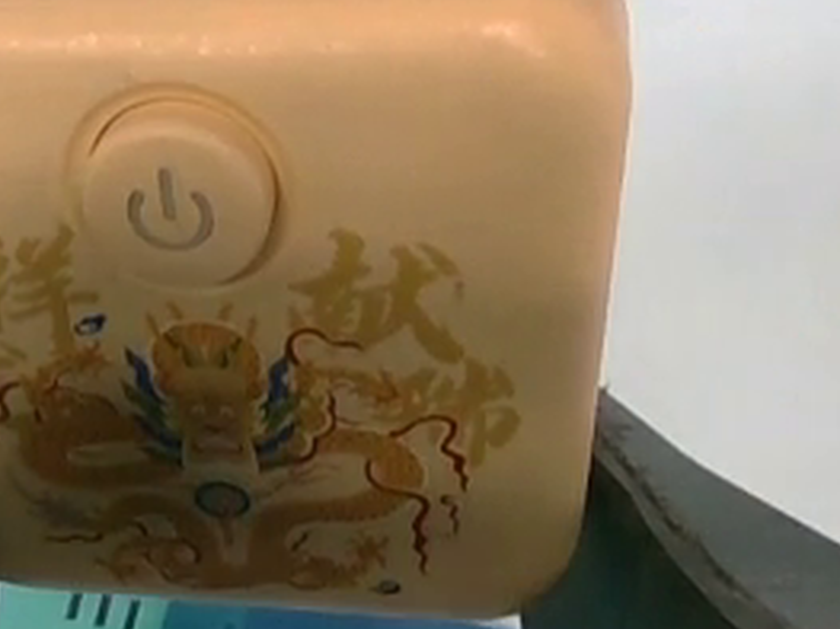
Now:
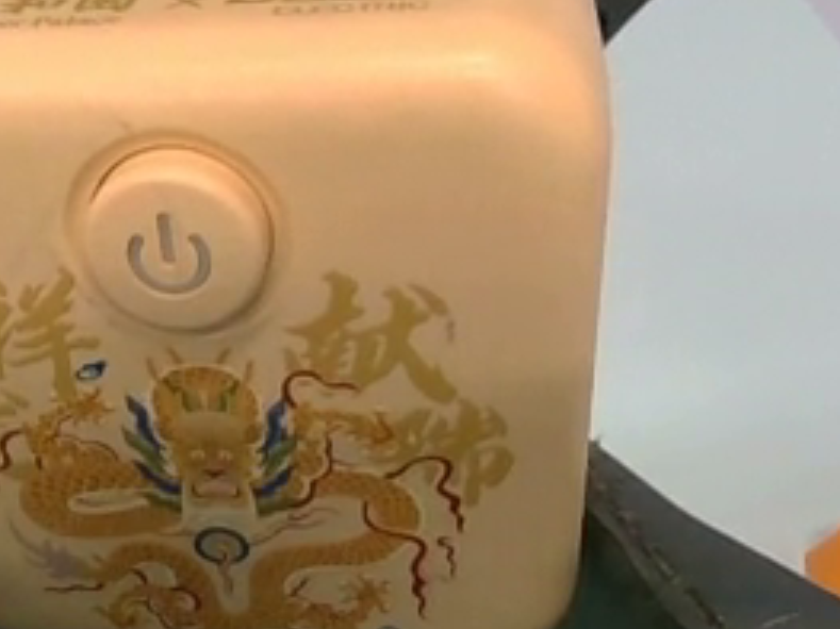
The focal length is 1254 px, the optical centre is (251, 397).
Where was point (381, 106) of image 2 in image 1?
moved
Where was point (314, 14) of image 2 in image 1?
moved
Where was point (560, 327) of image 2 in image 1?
moved
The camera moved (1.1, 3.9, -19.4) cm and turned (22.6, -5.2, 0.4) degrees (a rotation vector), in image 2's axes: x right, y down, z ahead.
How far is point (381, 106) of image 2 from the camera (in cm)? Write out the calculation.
Same point in image 1: it moved, so can't triangulate
Depth by eye ≈ 8.9 cm
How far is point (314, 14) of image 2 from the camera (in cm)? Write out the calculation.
Same point in image 1: it moved, so can't triangulate
Depth by eye ≈ 9.2 cm
